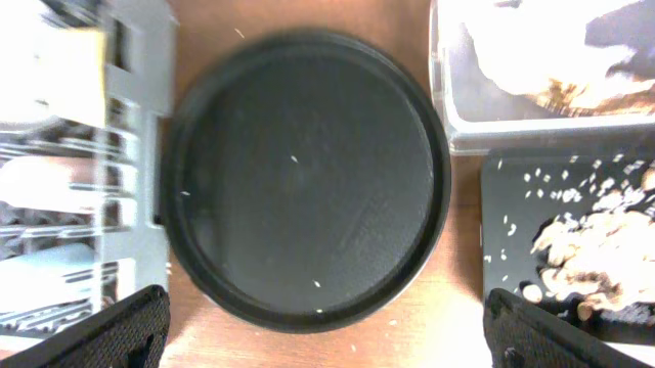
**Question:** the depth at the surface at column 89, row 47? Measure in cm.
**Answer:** 36.3 cm

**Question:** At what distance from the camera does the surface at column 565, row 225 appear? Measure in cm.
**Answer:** 34.7 cm

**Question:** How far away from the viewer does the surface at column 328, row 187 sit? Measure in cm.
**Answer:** 40.6 cm

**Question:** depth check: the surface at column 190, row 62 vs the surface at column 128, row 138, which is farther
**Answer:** the surface at column 190, row 62

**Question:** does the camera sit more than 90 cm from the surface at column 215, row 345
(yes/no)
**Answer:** no

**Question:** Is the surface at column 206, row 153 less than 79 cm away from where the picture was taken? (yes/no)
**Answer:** yes

